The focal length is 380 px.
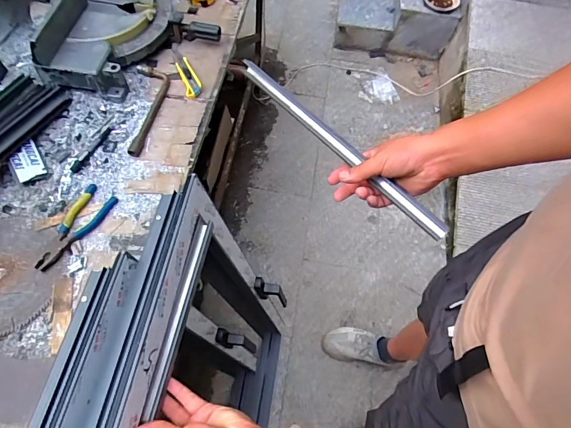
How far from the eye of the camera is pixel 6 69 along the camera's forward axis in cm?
91.8

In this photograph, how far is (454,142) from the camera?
1.584ft

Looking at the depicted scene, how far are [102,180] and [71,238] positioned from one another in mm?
142

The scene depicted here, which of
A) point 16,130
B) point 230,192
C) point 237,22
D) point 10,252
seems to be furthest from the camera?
point 230,192

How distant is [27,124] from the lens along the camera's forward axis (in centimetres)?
87.9

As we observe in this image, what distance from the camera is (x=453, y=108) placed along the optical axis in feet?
5.818

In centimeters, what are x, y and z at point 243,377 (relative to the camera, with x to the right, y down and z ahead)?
(-14.0, 53.8, 123.7)

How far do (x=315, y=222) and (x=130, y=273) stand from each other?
1.104 meters

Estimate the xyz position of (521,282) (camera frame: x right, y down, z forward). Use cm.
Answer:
(23.7, 6.9, 37.8)

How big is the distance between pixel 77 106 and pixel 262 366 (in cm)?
95.6

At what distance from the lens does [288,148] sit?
1732 mm

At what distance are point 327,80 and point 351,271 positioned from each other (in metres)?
1.042

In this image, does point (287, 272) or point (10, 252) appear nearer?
point (10, 252)

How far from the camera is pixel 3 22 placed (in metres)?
0.961

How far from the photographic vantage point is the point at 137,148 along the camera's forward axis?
84.1cm

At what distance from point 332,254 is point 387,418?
80.5 cm

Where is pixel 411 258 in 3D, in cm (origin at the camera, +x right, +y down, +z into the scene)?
(50.4, 18.0, 150.6)

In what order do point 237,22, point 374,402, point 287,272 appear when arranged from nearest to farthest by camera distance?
point 237,22 < point 374,402 < point 287,272

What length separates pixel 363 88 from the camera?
1.956m

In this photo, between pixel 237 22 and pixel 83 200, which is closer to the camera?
pixel 83 200

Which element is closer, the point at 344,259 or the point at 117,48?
the point at 117,48

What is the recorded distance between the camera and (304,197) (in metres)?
1.611

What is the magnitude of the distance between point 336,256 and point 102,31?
3.504ft
